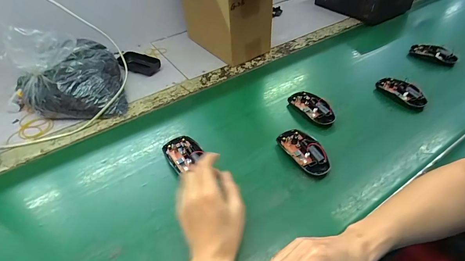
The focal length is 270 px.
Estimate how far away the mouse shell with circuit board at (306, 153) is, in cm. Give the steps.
Endpoints: (285, 131), (327, 173)
True span ~ 10.3 cm
Apparent span = sqrt((327 - 285)**2 + (173 - 131)**2) = 59 px
Distance from the camera = focal length * true span / apparent span = 270 * 10.3 / 59 = 47.1 cm
